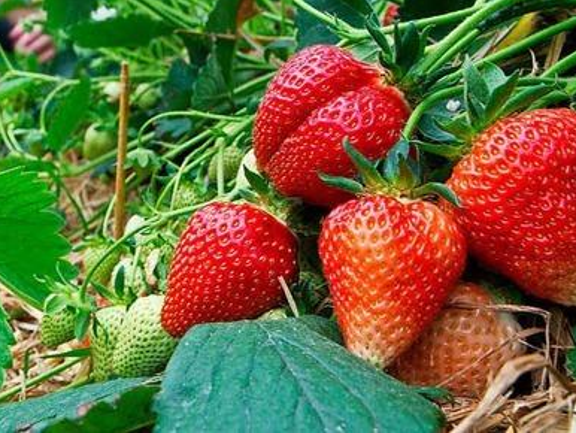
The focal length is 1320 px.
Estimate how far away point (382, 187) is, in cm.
32.3
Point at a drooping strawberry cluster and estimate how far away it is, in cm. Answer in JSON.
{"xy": [400, 230], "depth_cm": 31.0}
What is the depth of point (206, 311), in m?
0.340
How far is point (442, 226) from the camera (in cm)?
31.4
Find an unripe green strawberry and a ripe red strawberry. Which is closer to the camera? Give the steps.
Unripe green strawberry: at (142, 341), depth ≈ 35.2 cm
Ripe red strawberry: at (545, 206), depth ≈ 31.1 cm
Depths: 31.1 < 35.2
Closer: ripe red strawberry
